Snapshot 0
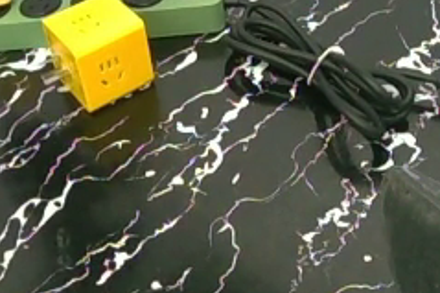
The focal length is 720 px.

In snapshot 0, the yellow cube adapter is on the left.
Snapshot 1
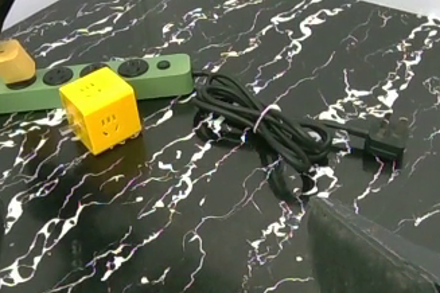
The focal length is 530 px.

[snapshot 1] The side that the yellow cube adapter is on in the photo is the left.
